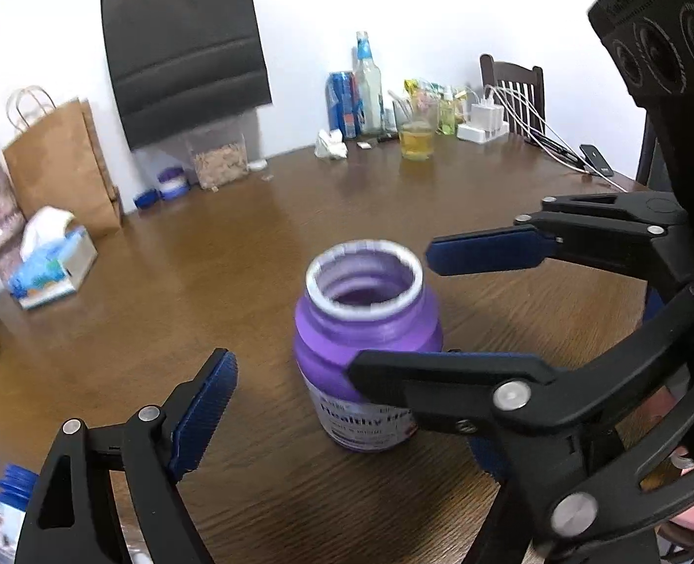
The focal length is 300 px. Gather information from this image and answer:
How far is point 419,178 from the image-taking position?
43.2 cm

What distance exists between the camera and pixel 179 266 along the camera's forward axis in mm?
302

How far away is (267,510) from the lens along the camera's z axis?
4.74 inches

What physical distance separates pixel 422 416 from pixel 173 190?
1.897 feet

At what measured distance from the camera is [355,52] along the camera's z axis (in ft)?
1.858

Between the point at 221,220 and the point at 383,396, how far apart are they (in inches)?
14.41

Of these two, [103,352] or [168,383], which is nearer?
[168,383]

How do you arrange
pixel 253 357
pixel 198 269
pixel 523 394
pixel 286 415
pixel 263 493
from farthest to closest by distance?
pixel 198 269 > pixel 253 357 > pixel 286 415 > pixel 263 493 > pixel 523 394

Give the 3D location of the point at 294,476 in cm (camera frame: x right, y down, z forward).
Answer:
(-2.7, 10.5, 13.6)

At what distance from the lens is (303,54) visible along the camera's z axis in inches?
20.31

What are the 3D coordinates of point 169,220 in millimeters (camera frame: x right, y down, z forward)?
(-276, -94, 408)

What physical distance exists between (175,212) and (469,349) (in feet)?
1.507

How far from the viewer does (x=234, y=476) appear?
0.444 ft

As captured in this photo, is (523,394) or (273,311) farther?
(273,311)

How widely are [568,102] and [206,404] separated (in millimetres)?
1865

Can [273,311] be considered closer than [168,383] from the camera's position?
No

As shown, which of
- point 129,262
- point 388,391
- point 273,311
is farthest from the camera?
point 129,262

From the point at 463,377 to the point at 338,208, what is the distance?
0.329 metres

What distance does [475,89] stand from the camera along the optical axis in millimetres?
816

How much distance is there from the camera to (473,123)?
0.581m

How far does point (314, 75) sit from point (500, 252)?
640mm

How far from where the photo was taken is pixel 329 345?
100 millimetres

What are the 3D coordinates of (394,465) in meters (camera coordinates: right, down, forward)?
(0.026, 0.097, 0.138)
